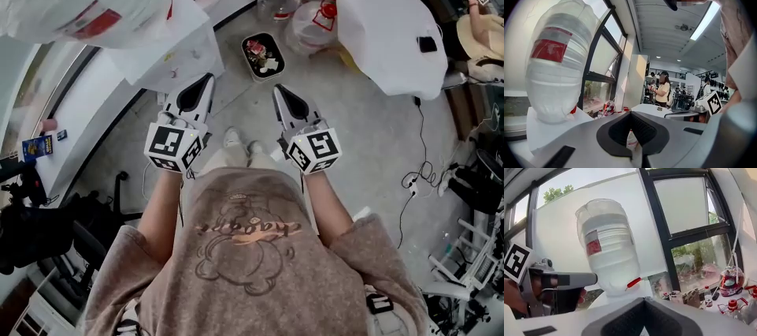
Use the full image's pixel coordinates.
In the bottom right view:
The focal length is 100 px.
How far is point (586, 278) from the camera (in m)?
0.171
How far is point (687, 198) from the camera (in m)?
1.093
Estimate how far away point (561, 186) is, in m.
1.016
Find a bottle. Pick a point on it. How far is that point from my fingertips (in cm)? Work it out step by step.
Where the fingertips would meet: at (637, 295), depth ≈ 10.7 cm
Bottle: at (605, 246), depth ≈ 40.4 cm
Ahead = object depth - fingertip depth = 40.4 - 10.7 = 29.7 cm
Right of the fingertips ≈ -15.5 cm
Down from the fingertips ≈ -6.0 cm
Total distance = sqrt(ahead^2 + right^2 + down^2) = sqrt(29.7^2 + (-15.5)^2 + (-6.0)^2) = 34.0 cm
